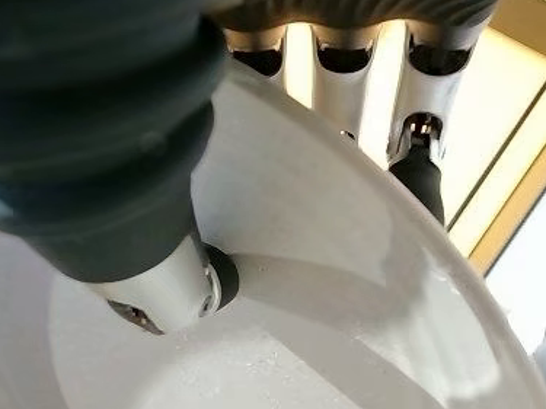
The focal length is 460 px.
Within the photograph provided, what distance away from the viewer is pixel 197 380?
139 mm

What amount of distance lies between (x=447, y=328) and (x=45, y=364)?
5.34 inches

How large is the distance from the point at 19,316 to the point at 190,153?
12.0 centimetres

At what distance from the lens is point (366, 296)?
3.99 inches

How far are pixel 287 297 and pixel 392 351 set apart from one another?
0.093 ft

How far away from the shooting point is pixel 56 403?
0.525 feet

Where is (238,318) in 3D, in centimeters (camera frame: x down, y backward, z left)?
(3.1, -12.4, 1.0)

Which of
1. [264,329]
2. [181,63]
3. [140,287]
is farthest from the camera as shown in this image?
[264,329]

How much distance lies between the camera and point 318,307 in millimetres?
111

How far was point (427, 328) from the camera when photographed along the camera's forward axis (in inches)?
3.76

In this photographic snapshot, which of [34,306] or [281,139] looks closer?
[281,139]

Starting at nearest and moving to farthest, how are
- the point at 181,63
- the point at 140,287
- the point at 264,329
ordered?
the point at 181,63, the point at 140,287, the point at 264,329

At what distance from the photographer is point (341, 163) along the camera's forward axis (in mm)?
84

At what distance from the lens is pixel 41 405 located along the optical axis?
160mm

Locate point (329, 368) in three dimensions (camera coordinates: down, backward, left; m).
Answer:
(0.044, -0.118, -0.015)

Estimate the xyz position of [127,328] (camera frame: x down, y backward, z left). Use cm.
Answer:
(3.9, -14.2, 4.6)

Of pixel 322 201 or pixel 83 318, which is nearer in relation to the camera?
pixel 322 201

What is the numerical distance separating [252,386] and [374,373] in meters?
0.040

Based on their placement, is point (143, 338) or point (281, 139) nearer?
point (281, 139)

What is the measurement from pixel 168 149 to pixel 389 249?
0.049m

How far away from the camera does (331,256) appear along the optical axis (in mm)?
100

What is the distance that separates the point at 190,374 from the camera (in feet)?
0.456
